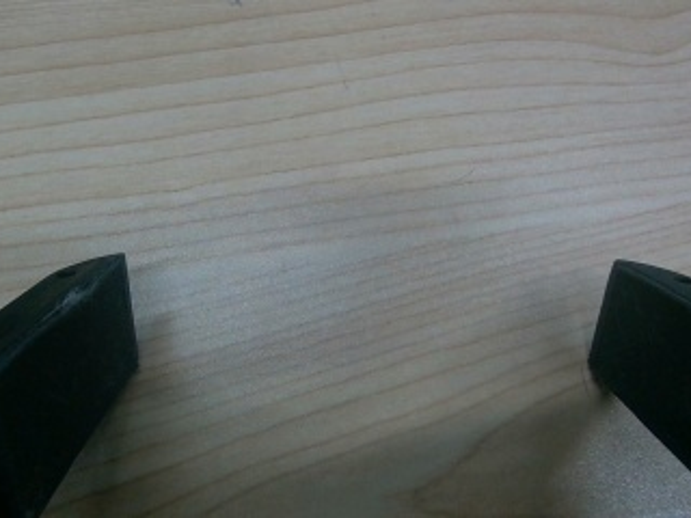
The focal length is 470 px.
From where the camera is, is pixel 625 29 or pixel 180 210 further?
pixel 625 29

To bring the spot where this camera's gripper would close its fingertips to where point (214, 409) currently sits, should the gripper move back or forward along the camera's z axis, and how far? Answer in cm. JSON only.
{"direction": "back", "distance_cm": 2.0}

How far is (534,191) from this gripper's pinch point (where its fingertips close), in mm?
51

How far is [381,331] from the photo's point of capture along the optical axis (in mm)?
103

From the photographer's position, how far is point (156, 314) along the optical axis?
0.10m

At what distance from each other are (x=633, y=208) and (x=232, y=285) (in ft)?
0.33

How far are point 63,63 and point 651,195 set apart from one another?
0.535 ft

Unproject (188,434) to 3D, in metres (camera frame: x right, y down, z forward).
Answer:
(-0.031, 0.035, 0.091)

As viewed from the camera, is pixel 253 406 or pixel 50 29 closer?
pixel 253 406

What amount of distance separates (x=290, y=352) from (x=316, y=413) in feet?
0.04

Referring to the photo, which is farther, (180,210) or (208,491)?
(180,210)

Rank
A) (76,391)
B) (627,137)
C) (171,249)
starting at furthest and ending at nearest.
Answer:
(627,137) > (171,249) > (76,391)

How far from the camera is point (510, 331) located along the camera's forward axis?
4.12 inches

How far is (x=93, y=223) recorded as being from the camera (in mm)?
109

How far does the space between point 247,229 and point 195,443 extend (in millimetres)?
48

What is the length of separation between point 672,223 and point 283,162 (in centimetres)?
9.7

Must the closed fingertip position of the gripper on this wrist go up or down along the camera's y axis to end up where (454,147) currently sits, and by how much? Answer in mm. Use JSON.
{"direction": "up", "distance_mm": 37}

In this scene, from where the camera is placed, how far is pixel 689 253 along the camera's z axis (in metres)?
0.12

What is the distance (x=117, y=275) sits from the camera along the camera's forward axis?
75mm

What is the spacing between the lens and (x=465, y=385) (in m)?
0.10

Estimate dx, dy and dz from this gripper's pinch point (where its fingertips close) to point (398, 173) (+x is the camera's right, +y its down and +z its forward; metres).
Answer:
(0.010, -0.029, 0.006)

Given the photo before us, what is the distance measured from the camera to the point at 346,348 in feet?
0.33

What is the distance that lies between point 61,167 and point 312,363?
81 mm

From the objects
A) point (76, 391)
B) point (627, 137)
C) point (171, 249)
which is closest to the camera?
point (76, 391)

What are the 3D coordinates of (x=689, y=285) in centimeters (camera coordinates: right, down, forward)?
(5.2, 0.4, 7.4)

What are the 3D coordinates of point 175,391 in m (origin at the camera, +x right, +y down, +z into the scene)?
(-0.035, 0.027, 0.095)

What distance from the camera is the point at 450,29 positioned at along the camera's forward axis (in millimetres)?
143
